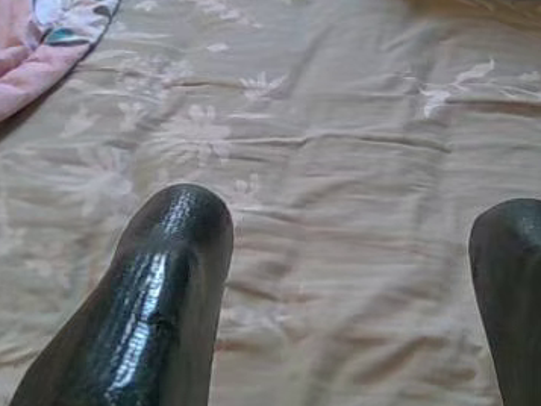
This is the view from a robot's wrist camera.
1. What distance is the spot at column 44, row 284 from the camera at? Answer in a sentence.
In camera coordinates, the spot at column 44, row 284 has a depth of 45.4 cm.
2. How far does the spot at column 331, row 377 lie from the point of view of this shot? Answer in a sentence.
The spot at column 331, row 377 has a depth from the camera of 40.3 cm.
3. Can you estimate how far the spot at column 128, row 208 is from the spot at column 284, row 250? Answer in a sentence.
The spot at column 284, row 250 and the spot at column 128, row 208 are 13.7 cm apart.
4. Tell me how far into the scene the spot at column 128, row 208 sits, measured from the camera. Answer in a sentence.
Seen from the camera, the spot at column 128, row 208 lies at a depth of 51.3 cm.
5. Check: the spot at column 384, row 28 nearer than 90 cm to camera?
Yes
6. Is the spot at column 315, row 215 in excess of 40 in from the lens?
No
